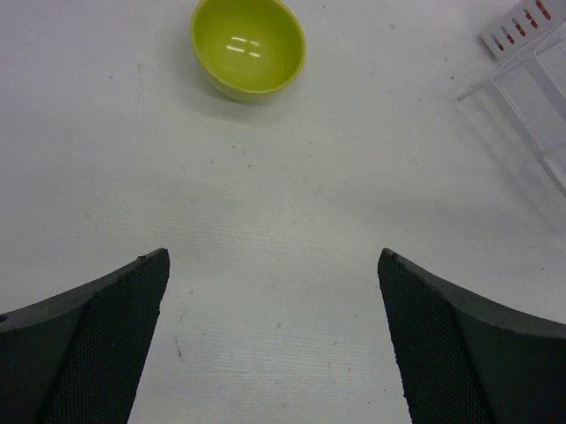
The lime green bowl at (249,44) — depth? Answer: Around 0.362 meters
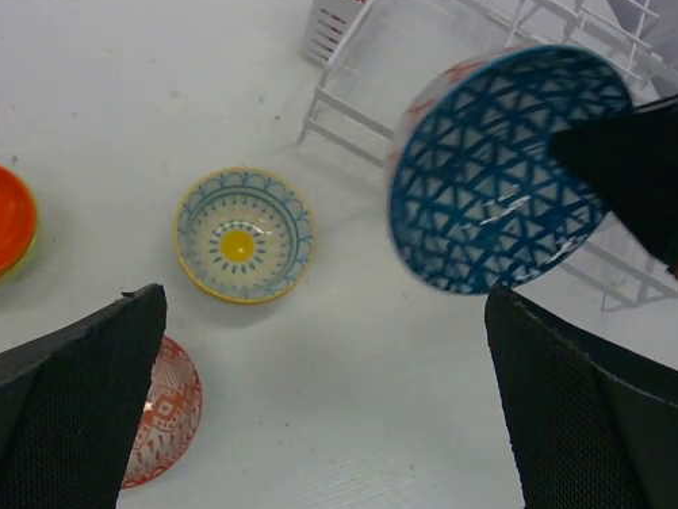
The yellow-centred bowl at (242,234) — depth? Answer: Around 0.497 meters
